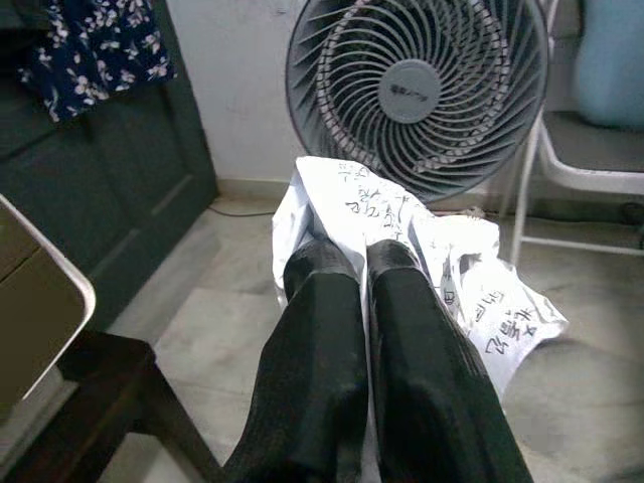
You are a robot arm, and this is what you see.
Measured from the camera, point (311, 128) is 448 millimeters away.
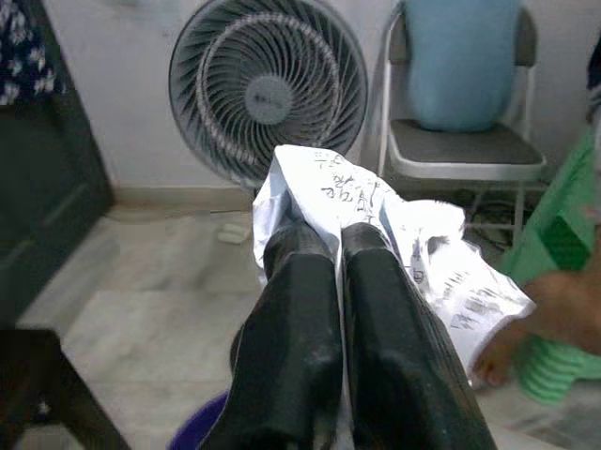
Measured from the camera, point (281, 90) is 475 millimeters away.
